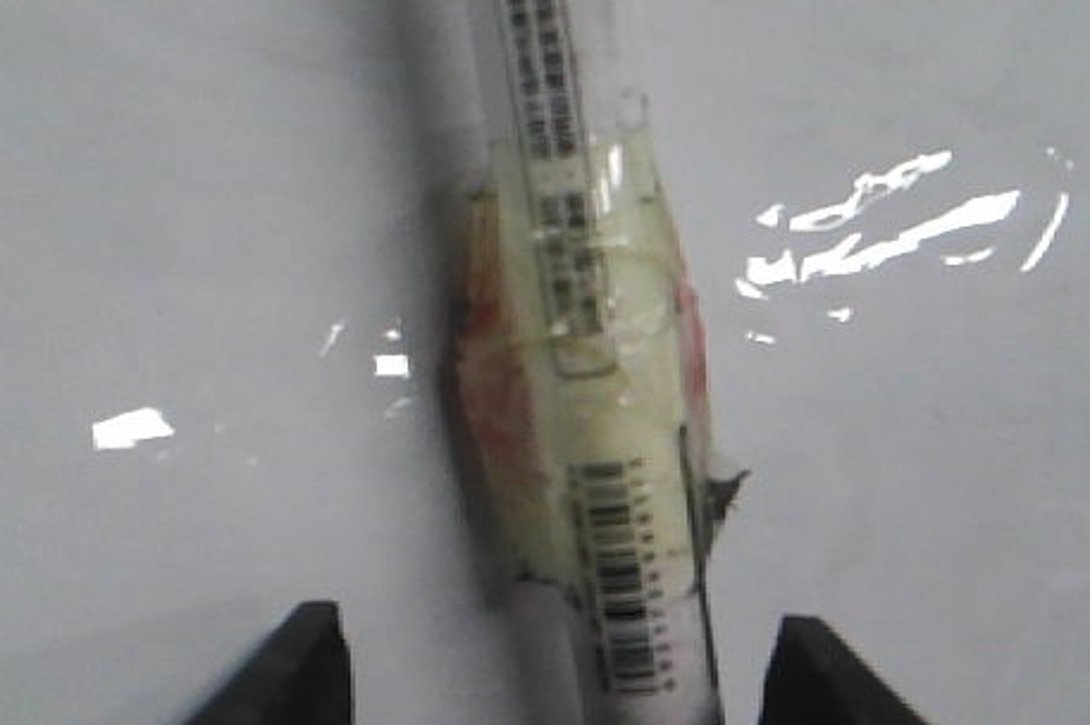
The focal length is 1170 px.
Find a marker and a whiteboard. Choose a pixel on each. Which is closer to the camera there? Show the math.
Marker: pixel (583, 356), depth ≈ 11.4 cm
Whiteboard: pixel (983, 94), depth ≈ 16.5 cm
Compare the depths: 11.4 < 16.5
Answer: marker
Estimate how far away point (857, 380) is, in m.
0.16
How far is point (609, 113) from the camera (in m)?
0.11
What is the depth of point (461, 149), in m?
0.13
